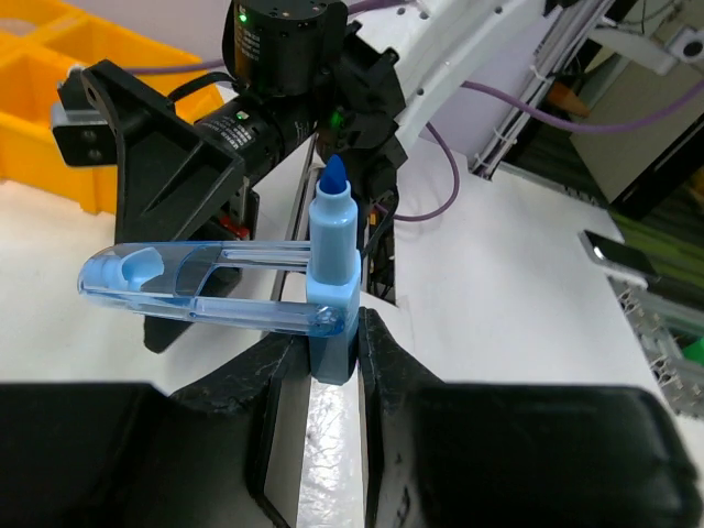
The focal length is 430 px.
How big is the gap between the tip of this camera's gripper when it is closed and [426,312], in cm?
37.1

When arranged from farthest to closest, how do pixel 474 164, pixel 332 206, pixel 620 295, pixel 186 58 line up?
pixel 474 164, pixel 620 295, pixel 186 58, pixel 332 206

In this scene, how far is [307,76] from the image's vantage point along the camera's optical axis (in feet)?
0.936

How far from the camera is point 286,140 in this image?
1.021 feet

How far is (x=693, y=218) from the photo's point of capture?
3669mm

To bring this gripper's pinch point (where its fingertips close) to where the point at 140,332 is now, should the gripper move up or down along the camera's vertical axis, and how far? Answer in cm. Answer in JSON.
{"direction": "down", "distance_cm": 3.8}

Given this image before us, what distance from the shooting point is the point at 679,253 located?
308.0 centimetres

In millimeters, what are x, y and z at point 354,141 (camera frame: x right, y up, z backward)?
(2, 105, -358)

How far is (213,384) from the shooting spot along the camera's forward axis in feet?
0.252

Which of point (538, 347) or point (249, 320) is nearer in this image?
point (249, 320)

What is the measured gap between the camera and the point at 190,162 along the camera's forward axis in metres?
0.217

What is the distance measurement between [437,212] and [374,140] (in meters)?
0.282

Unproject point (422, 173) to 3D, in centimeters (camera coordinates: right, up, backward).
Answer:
(11.6, 15.5, -70.7)

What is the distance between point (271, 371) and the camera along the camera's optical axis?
3.46 inches

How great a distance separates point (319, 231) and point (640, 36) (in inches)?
30.27

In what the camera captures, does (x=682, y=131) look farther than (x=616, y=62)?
No

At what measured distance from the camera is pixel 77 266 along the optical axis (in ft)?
1.245

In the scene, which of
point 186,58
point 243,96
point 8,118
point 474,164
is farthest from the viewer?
point 474,164

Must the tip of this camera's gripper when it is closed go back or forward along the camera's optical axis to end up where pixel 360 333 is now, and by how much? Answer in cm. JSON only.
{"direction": "back", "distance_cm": 3.3}

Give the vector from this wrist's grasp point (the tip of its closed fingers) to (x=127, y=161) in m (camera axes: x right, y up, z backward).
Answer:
(-0.107, 0.070, -0.066)

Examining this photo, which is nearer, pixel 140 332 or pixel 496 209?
pixel 140 332

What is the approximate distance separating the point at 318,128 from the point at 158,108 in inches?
6.07

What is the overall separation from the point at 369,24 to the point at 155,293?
31.4 centimetres

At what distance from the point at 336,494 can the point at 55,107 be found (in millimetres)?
317

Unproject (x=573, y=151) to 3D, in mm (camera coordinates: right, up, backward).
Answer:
(1911, 1006, -3697)

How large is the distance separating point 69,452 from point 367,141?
0.361 metres

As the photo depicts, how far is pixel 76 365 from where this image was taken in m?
0.326
